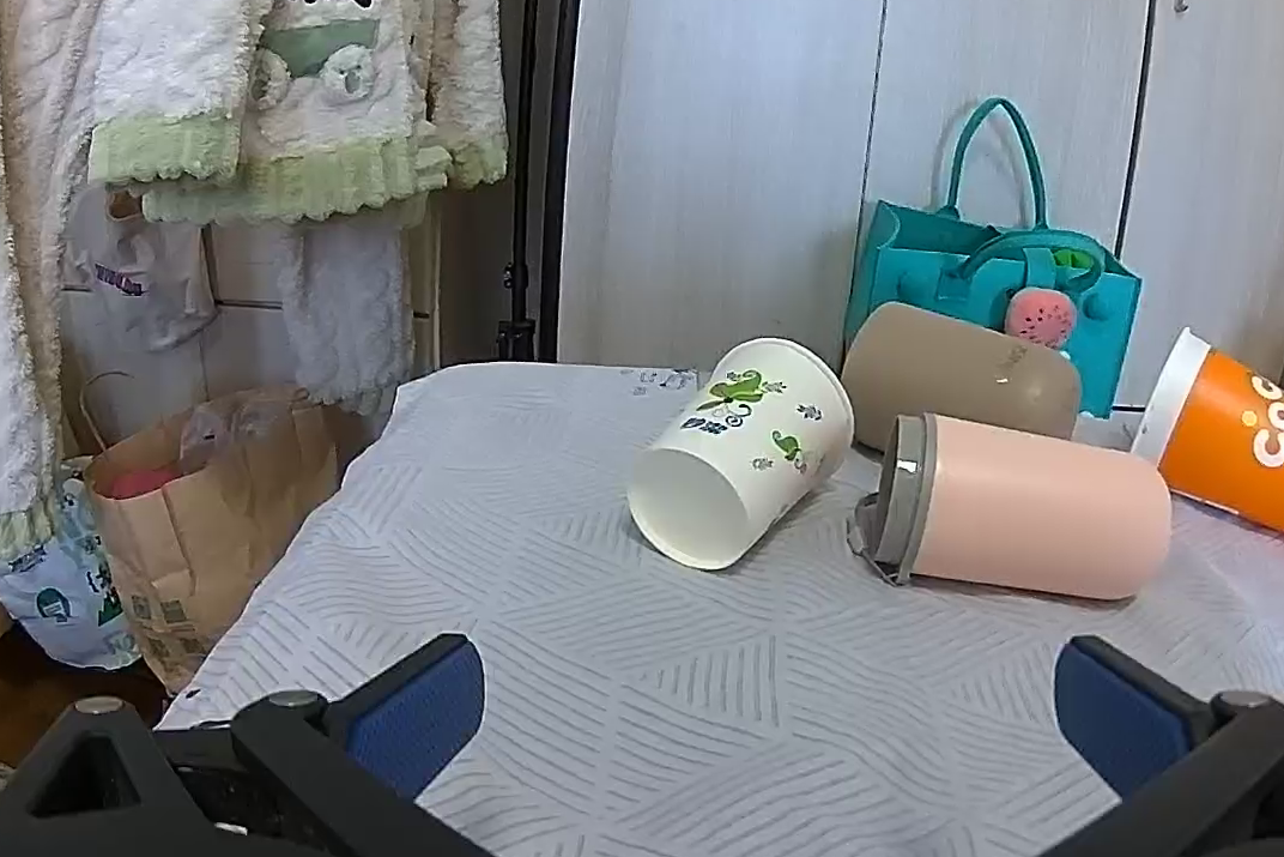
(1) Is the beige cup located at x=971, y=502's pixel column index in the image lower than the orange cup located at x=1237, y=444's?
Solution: yes
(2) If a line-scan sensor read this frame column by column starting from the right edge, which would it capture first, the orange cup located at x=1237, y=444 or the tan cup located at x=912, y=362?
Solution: the orange cup
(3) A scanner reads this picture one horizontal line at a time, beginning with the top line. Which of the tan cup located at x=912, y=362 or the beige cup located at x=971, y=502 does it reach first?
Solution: the tan cup
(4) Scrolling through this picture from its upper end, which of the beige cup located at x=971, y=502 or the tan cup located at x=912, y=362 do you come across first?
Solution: the tan cup
